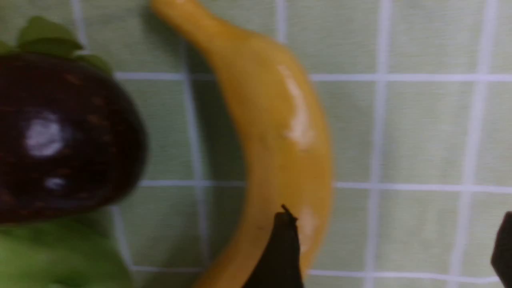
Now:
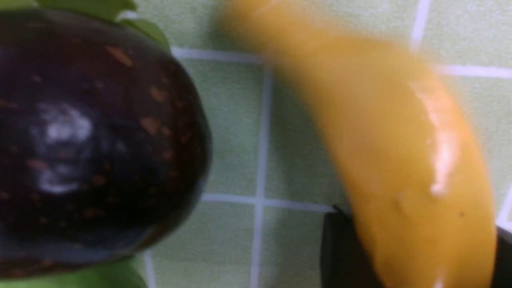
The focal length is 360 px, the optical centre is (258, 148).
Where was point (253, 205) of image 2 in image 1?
[193, 187]
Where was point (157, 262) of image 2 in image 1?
[127, 238]
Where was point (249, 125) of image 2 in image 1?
[183, 127]
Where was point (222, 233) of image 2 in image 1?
[173, 210]
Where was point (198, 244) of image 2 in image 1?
[156, 220]
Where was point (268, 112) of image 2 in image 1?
[195, 116]
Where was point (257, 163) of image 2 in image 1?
[192, 154]
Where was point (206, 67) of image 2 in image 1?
[148, 88]
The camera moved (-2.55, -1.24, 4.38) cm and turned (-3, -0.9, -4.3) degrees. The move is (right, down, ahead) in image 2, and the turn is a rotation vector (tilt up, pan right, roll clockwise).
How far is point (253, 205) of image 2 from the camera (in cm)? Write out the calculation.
Match in image 1: (193, 187)
Lens distortion: small
With the camera's turn undone = (193, 187) rotated by (3, 0.9, 4.3) degrees = (197, 163)
Disparity in x = 197 - 253 = -56 px
Pixels from centre = 197 - 258 = -61 px
Depth = (focal length * move right - pixels from centre * move ahead) / disparity = (360 * (-2.55) - (-61) * 4.38) / (-56) = (-918 - (-267.18)) / (-56) = -650.82 / (-56) = 11.6 cm
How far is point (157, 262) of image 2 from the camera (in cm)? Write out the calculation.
Match in image 1: (127, 238)
Lens distortion: small
With the camera's turn undone = (127, 238) rotated by (3, 0.9, 4.3) degrees = (129, 208)
Disparity in y = 208 - 262 = -54 px
Pixels from centre = 208 - 148 = 60 px
Depth = (focal length * move down - pixels from centre * move ahead) / disparity = (360 * (-1.24) - 60 * 4.38) / (-54) = (-446.4 - 262.8) / (-54) = -709.2 / (-54) = 13.1 cm
